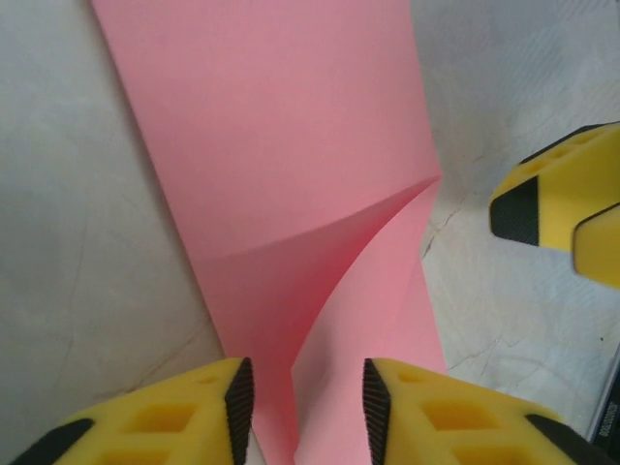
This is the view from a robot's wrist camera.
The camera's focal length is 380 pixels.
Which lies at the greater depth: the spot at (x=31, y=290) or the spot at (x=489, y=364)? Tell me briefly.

My answer is the spot at (x=489, y=364).

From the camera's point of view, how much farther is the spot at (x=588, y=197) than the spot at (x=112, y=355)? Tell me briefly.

That's about 0.066 m.

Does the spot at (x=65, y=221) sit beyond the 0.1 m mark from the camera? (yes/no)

No.

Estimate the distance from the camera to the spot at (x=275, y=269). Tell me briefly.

0.111 m from the camera.

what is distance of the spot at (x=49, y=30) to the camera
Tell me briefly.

Depth: 0.077 m.

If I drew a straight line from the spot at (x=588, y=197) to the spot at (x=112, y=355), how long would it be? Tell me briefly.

Somewhere around 0.174 m.

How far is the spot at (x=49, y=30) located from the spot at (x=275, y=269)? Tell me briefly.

0.076 m

